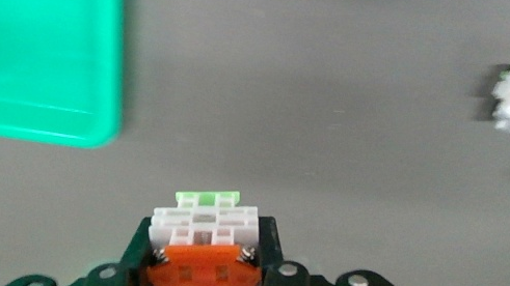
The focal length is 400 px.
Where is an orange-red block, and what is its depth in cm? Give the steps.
Location: (205, 252)
Opposite edges: (151, 269), (257, 269)
Apparent span = 257 − 151 = 106 px
Real span ≈ 3.4 cm
Distance = focal length × real span ÷ apparent span = 400 × 3.4 ÷ 106 = 12.8 cm
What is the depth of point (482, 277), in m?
0.546
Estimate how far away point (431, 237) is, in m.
0.505
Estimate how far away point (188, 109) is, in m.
0.409
